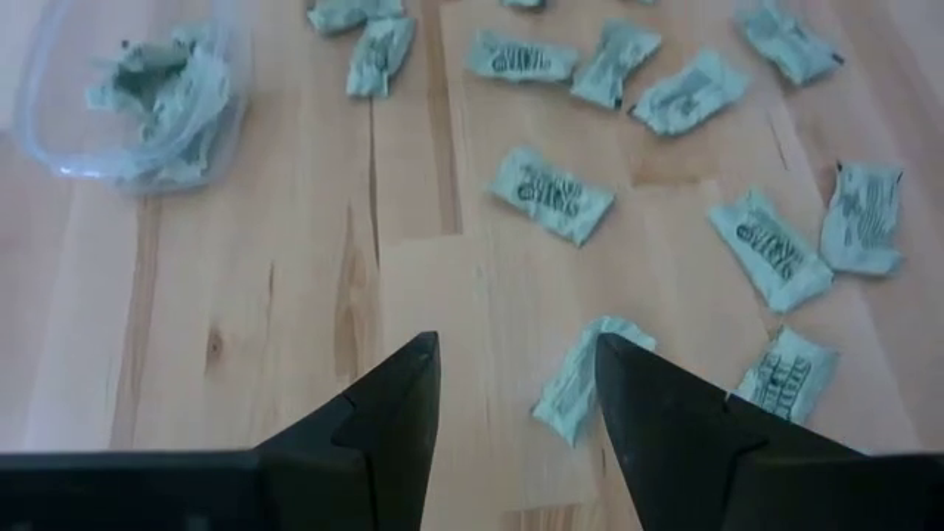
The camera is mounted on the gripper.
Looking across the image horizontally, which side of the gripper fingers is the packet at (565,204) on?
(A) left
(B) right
B
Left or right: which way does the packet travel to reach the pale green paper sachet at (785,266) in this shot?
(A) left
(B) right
B
